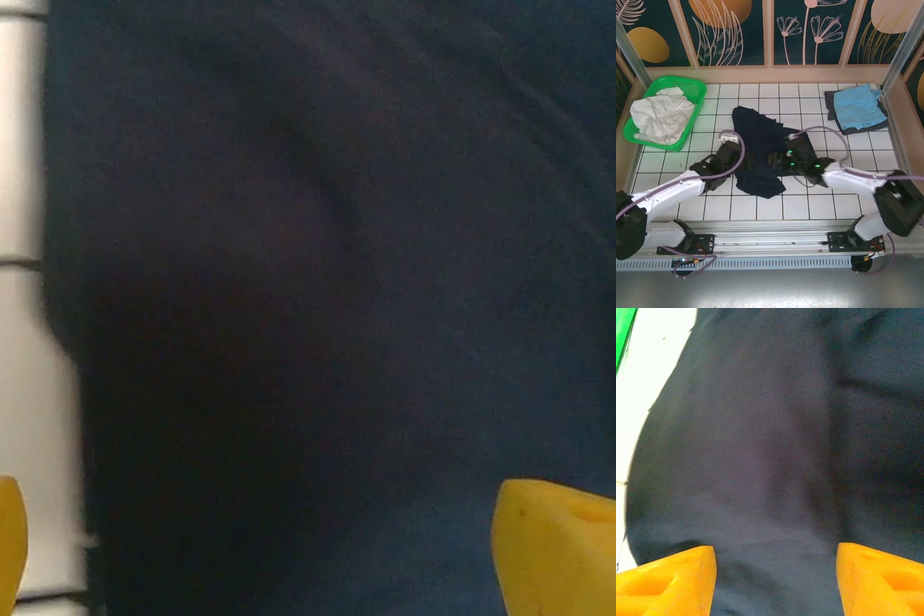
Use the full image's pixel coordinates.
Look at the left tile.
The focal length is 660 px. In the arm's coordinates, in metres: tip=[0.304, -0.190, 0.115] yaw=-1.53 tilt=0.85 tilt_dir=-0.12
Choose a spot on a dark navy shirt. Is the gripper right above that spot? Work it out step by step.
Dark navy shirt: at (385, 284)
Where the gripper would land: (195, 521)
Offset right in the image ≈ 0.061 m
Offset up in the image ≈ 0.075 m
Image right, in the arm's axes = (cos(yaw), sin(yaw)) = (cos(-1.53), sin(-1.53)) = (0.041, -0.999)
Image up, in the arm's axes = (-sin(yaw), cos(yaw)) = (0.999, 0.041)
Move = offset right × image right + offset up × image up = 0.061 × (0.041, -0.999) + 0.075 × (0.999, 0.041) = (0.077, -0.058) m
Target = tip + move = (0.304, -0.190) + (0.077, -0.058) = (0.381, -0.248) m
Length of the move = √(0.077² + (-0.058)²) = 0.096 m
Lined up (within 0.02 m)? 0.096 ≥ 0.02, so no
